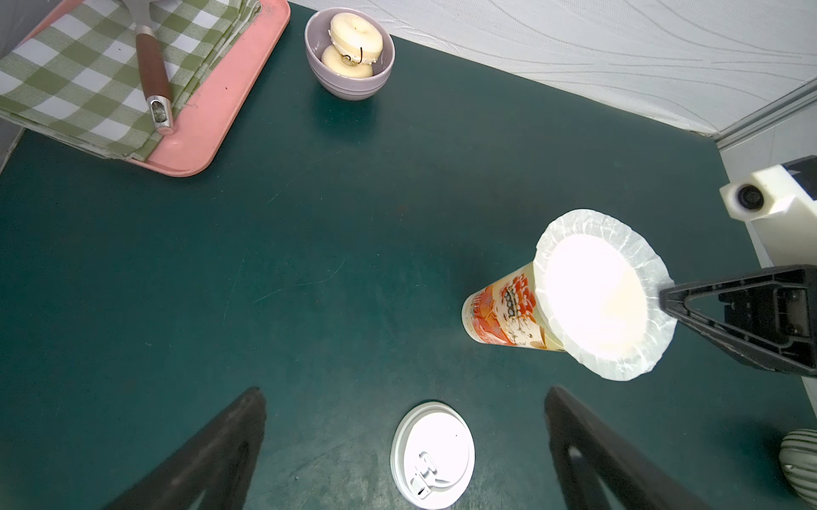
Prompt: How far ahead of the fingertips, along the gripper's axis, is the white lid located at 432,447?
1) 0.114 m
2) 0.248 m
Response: 1)

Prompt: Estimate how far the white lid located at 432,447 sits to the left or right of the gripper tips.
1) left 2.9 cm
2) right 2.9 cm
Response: 2)

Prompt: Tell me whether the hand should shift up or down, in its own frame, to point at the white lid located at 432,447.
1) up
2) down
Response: 2)

